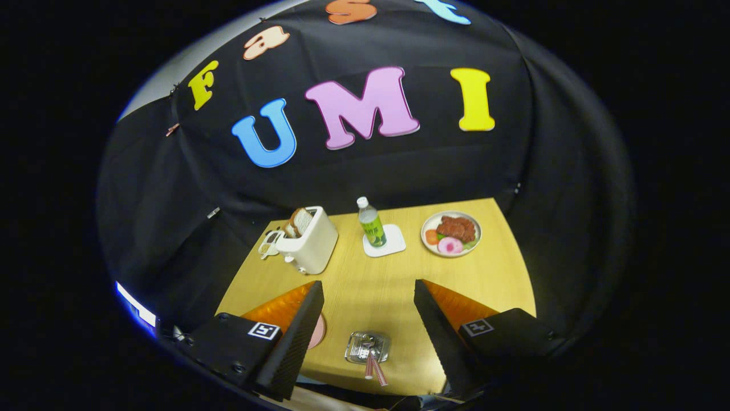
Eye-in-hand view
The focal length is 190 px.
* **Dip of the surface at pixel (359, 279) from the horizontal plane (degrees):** 0°
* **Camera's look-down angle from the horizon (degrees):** 34°
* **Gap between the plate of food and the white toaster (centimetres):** 30.0 cm
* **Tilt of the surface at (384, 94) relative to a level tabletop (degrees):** 89°
